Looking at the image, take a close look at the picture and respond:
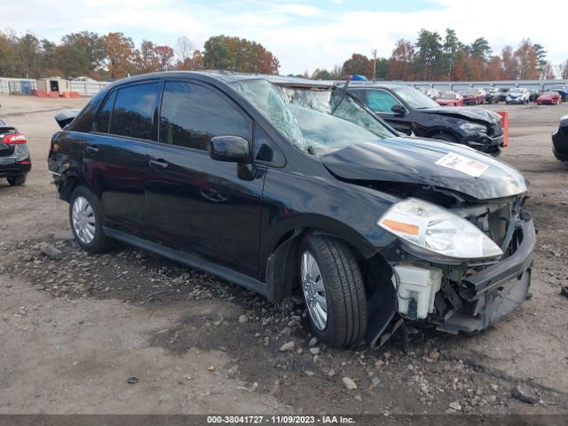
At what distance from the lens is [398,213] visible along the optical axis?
296cm

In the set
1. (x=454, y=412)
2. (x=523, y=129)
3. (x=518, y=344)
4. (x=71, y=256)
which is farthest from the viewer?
(x=523, y=129)

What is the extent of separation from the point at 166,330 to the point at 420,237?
1.98m

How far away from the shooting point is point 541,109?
3991cm

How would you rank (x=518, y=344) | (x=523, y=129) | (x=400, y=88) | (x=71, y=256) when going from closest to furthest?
(x=518, y=344) < (x=71, y=256) < (x=400, y=88) < (x=523, y=129)

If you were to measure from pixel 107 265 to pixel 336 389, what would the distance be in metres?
3.02

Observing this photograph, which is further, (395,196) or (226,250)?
(226,250)

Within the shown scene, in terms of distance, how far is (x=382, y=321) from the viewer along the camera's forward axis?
10.2 ft

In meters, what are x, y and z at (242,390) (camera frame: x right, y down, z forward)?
(-0.24, 1.03, 2.99)

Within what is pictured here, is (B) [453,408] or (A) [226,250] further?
(A) [226,250]

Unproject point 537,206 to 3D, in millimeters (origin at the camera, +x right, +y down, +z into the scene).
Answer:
(3415, -90, 6941)

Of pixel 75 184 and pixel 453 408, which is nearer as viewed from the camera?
pixel 453 408

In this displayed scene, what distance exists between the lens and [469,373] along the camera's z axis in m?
3.09

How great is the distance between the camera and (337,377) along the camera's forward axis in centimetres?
309

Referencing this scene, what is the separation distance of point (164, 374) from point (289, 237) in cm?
117

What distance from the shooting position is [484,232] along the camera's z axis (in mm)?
3160

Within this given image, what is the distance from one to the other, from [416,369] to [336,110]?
87.2 inches

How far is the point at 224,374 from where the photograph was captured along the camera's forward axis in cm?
317

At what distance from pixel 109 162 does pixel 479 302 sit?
3.47 m

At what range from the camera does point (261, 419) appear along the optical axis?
272cm

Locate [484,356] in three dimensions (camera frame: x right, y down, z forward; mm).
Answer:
(1263, 904, 3250)

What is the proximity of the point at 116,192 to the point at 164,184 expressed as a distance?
0.83m

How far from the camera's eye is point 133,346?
354 cm
